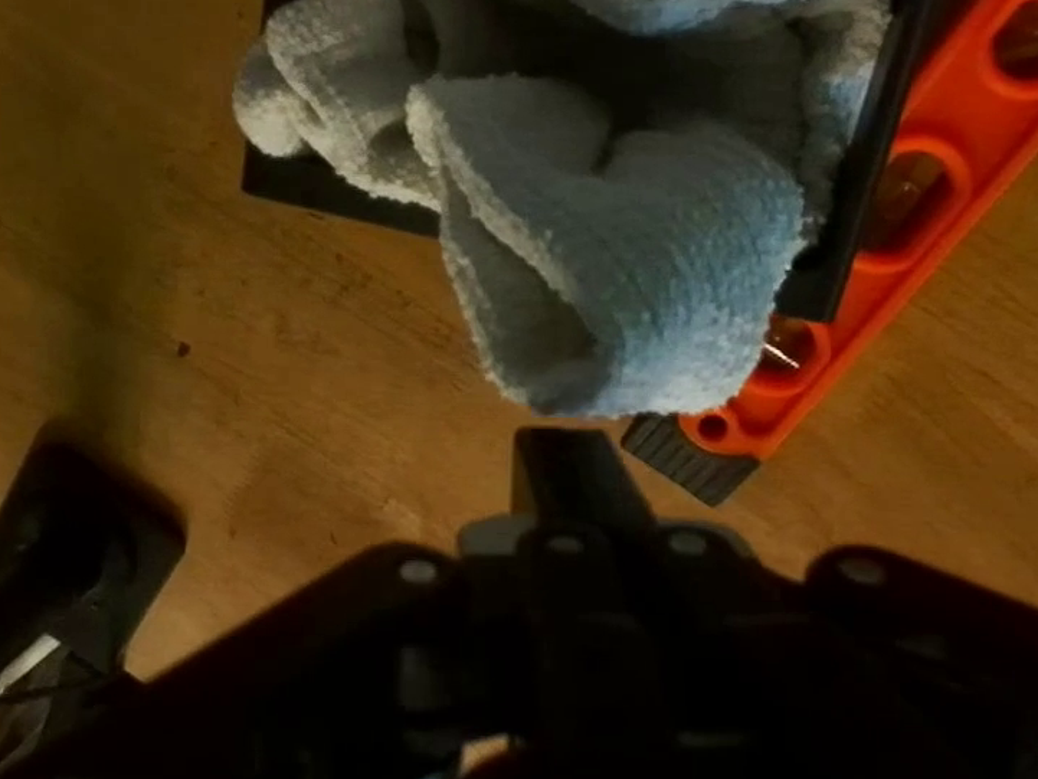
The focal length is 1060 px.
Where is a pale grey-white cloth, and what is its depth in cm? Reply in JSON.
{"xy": [583, 84], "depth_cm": 22.3}
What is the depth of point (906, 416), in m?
0.35
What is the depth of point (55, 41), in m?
0.39
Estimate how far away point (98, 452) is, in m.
0.44
